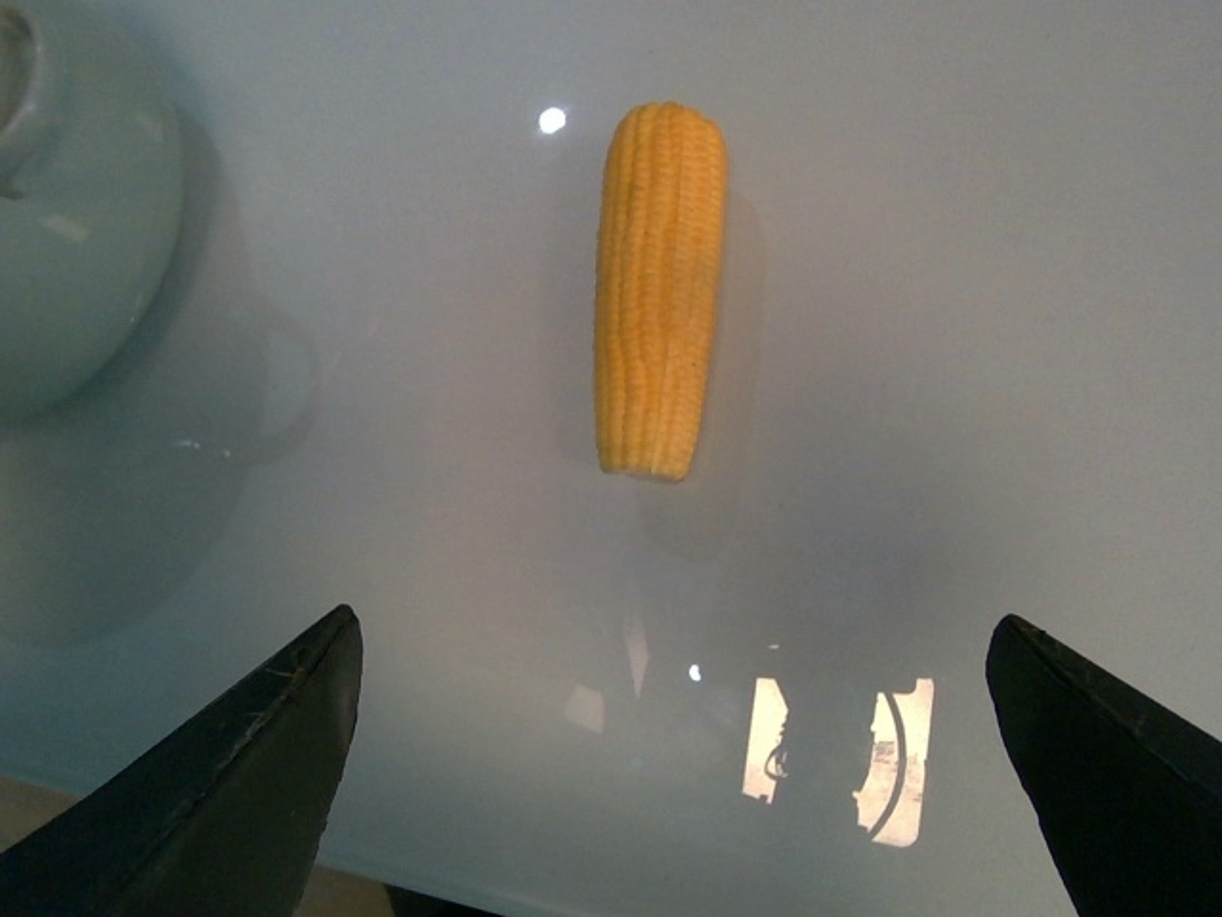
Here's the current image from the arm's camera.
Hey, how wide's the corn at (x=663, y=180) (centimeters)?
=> 4.6 cm
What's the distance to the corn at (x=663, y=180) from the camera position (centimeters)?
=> 27.4 cm
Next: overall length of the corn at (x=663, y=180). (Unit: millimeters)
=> 137 mm
